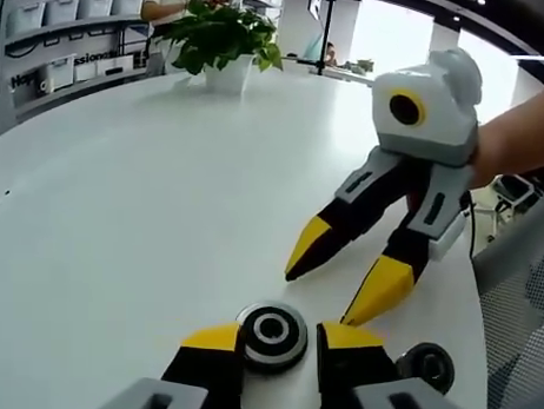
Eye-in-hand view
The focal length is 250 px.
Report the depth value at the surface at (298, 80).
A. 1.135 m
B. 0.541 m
A
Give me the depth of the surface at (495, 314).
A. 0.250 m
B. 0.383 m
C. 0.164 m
C
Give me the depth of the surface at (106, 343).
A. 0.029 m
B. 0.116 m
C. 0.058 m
B
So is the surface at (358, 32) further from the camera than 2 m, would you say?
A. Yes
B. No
A
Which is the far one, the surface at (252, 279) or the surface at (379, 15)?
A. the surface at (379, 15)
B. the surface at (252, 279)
A
